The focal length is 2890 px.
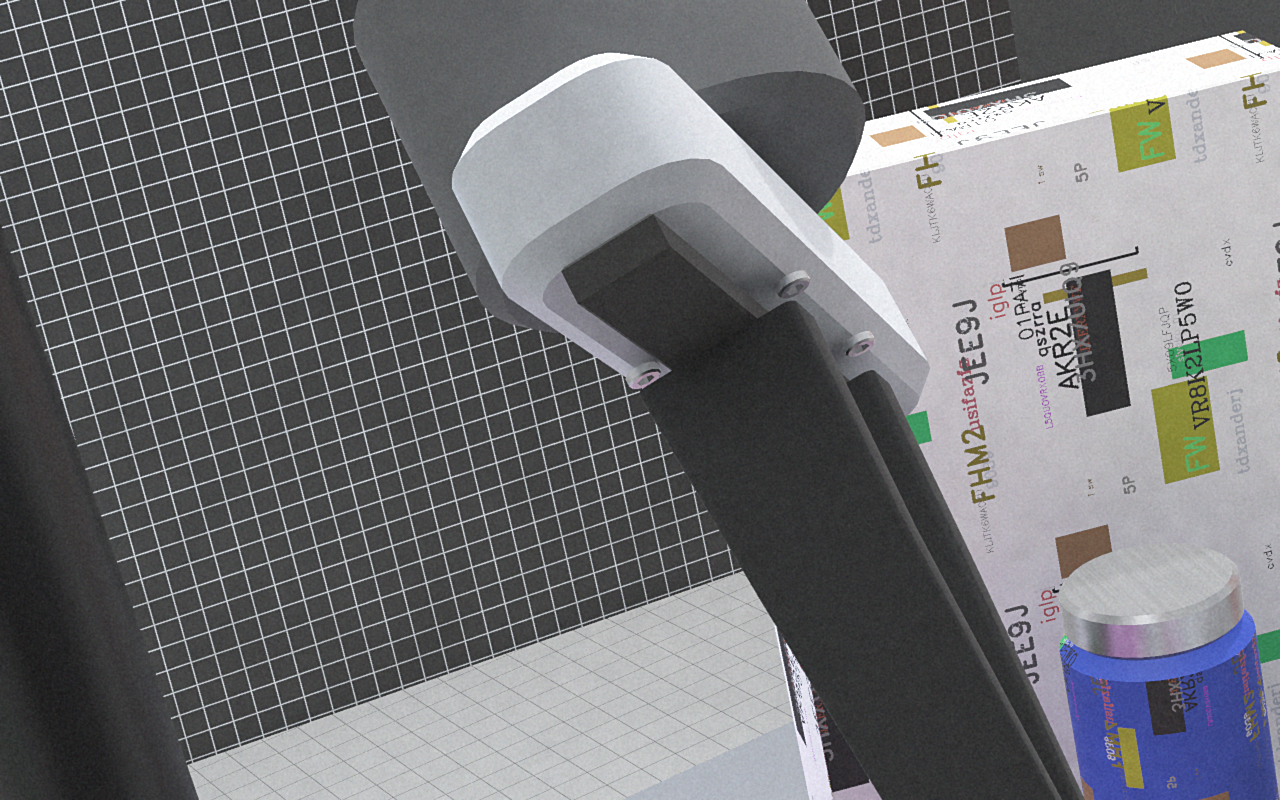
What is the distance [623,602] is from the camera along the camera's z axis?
131.33 inches

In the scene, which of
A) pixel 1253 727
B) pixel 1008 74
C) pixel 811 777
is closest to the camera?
pixel 1253 727

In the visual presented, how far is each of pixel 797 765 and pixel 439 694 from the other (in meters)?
2.098

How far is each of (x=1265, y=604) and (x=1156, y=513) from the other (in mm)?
54

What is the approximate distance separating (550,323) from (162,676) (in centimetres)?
282.7

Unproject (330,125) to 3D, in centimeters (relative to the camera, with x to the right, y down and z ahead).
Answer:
(-32.8, -29.1, 306.6)

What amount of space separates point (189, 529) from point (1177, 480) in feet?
7.445

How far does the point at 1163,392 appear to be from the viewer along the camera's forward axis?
3.094 feet

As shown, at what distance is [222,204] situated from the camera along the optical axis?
9.989ft

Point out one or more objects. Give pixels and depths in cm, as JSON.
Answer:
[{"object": "jar", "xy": [1165, 678], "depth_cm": 87.3}]

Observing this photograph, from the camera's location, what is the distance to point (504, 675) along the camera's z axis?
3.242 m

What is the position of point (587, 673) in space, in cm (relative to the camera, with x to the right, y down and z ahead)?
(-5.8, 30.3, 320.3)

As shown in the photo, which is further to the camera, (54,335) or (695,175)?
(54,335)

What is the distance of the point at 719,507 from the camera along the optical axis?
0.390m

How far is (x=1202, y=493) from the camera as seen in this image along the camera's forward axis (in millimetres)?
957

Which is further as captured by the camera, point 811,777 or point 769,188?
point 811,777

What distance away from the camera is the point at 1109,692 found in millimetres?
882

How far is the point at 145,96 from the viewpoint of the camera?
2.986 meters
